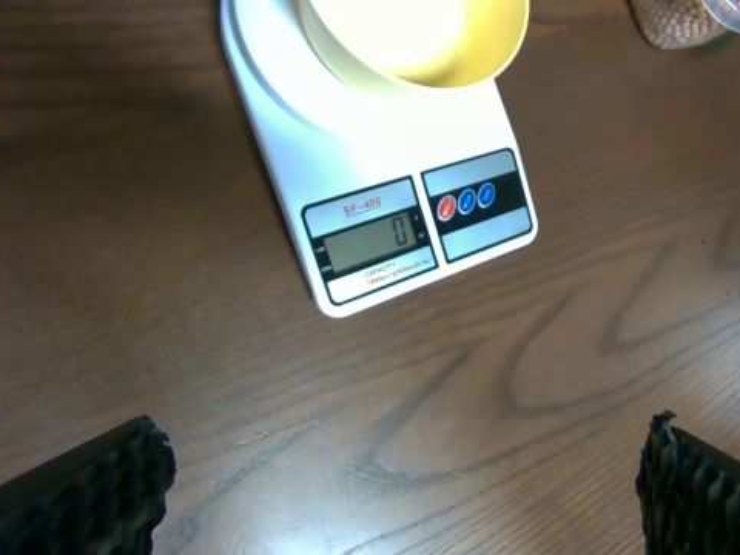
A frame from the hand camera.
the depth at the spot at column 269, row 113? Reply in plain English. From where the picture was taken, the spot at column 269, row 113 is about 26.2 cm away.
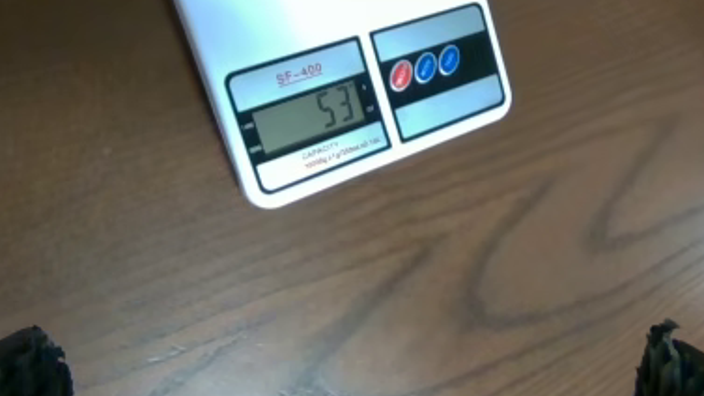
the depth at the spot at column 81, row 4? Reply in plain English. From where the picture was taken, the spot at column 81, row 4 is about 25.7 cm away.
